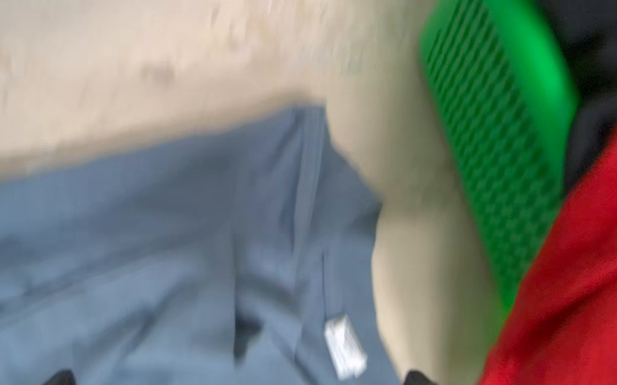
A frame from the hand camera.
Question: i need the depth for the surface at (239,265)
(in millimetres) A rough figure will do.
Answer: It's roughly 196 millimeters from the lens.

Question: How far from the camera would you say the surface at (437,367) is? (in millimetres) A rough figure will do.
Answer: I'd say 220 millimeters.

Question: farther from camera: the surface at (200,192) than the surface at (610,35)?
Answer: Yes

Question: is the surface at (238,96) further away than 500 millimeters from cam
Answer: No

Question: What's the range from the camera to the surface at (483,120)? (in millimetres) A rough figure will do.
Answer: Roughly 210 millimeters from the viewpoint.

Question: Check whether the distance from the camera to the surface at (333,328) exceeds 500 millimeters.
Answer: No

